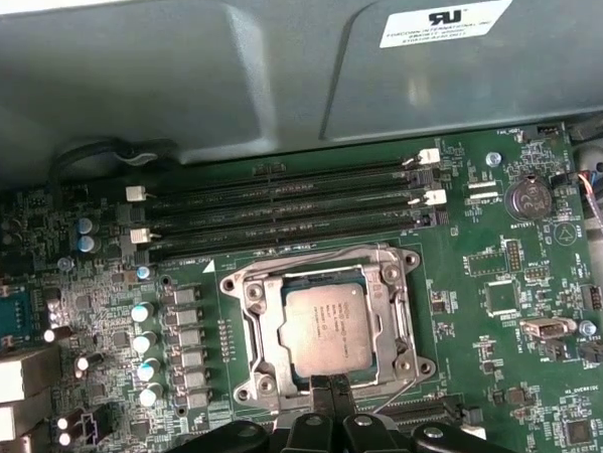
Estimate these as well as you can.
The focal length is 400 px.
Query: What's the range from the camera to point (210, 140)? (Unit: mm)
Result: The depth is 188 mm.
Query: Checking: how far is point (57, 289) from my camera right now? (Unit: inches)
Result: 7.9 in from the camera.
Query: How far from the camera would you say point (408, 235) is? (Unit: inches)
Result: Around 8.2 in.
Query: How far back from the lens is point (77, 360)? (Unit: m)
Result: About 0.197 m.
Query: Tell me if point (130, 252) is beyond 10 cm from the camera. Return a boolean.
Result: True
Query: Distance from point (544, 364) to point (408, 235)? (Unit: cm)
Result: Around 9.8 cm.
